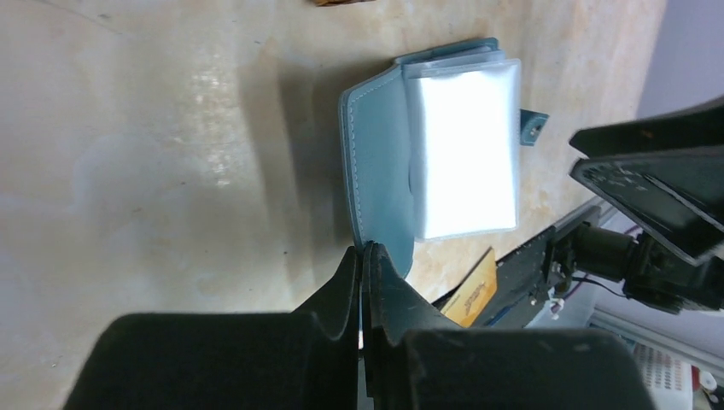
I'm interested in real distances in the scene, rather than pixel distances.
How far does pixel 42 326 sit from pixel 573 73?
0.413 m

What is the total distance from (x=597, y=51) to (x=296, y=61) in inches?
14.98

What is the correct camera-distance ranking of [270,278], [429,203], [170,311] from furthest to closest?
[429,203] > [270,278] > [170,311]

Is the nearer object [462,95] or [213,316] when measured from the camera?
[213,316]

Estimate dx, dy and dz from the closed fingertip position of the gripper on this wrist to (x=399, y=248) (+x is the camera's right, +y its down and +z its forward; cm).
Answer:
(1.6, 0.2, 3.3)

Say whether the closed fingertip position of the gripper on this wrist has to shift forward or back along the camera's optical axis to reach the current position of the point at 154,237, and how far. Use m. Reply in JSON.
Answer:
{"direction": "back", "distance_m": 0.032}

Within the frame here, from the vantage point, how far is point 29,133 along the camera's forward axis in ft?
0.295

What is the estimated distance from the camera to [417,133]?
0.184 metres

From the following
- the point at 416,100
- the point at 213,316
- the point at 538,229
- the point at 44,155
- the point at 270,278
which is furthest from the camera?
the point at 538,229

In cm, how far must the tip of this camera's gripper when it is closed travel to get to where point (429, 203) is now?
6.4

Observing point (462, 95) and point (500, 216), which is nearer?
point (462, 95)

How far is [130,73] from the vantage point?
0.332 feet

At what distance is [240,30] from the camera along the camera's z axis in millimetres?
120

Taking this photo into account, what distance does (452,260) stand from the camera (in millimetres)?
272

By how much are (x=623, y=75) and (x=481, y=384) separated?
59.5cm

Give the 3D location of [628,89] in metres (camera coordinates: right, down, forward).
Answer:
(0.377, -0.167, 0.527)

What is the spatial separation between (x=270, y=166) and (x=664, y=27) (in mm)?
768

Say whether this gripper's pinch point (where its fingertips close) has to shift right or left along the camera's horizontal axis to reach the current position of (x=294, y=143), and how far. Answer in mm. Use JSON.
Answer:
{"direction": "left", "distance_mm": 29}

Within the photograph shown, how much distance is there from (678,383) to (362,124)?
83.1 cm

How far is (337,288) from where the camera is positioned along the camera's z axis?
0.324 ft

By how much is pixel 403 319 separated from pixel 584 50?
386 millimetres

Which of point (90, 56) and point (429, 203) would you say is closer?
point (90, 56)

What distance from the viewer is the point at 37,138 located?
0.299 ft

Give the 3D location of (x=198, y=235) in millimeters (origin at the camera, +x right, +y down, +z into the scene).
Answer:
(-59, 10, 127)

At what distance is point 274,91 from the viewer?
13.4 cm

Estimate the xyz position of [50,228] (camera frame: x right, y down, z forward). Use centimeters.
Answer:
(-8.5, 0.6, 9.7)

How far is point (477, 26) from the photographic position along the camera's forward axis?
0.709 feet
